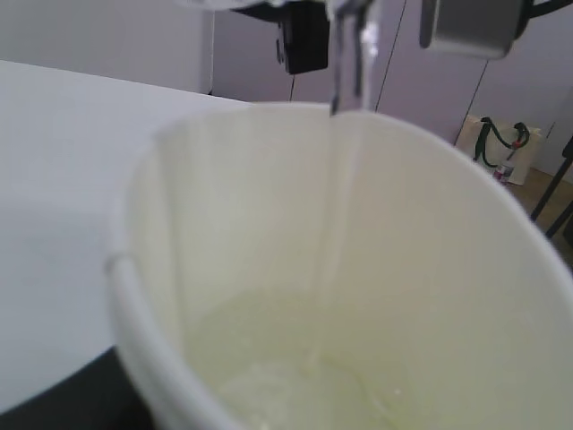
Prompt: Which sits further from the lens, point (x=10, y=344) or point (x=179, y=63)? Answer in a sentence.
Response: The farther one is point (x=179, y=63).

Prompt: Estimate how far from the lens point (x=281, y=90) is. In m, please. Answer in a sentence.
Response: I'd say 1.78 meters.

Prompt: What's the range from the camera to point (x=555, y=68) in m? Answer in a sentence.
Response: I'd say 1.77 meters.

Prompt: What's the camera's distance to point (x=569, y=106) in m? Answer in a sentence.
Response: The depth is 1.86 meters.

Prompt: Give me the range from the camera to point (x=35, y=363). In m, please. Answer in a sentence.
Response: Its depth is about 0.19 meters.

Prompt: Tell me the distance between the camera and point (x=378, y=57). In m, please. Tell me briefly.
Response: Maybe 1.72 meters.

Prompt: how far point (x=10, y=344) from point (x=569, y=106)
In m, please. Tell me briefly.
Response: 2.16 meters or so.

